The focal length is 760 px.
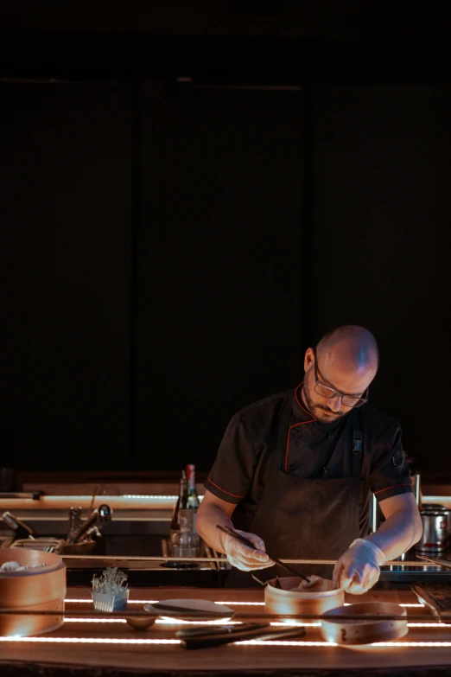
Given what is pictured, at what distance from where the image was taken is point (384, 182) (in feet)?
18.4

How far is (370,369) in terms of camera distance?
2807mm

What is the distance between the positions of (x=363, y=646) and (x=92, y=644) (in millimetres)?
730

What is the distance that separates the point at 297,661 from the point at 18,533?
260 centimetres

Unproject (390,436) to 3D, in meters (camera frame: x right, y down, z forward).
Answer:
(0.67, 0.40, 3.10)

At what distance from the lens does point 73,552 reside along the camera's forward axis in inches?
151

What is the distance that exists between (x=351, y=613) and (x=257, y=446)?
3.41 feet

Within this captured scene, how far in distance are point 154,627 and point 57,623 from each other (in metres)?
0.28

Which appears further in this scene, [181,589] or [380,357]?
[380,357]

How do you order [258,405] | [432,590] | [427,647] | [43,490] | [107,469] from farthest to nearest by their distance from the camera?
[107,469] → [43,490] → [258,405] → [432,590] → [427,647]

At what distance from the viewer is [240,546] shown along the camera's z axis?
2572 mm

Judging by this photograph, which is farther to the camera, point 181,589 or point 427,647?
point 181,589

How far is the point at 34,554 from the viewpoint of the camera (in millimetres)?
2396

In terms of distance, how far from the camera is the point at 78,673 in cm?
187

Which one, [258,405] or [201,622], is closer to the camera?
[201,622]

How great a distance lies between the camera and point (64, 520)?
14.2ft

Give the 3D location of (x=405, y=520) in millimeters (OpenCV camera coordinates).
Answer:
(680, 688, 2881)

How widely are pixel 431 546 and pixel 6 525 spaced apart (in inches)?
90.1

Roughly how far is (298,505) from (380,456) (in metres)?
0.39

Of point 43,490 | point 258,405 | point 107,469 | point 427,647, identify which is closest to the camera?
point 427,647

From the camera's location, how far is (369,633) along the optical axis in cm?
205

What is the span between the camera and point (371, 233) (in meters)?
5.62

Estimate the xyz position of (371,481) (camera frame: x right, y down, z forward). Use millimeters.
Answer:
(598, 582, 3115)
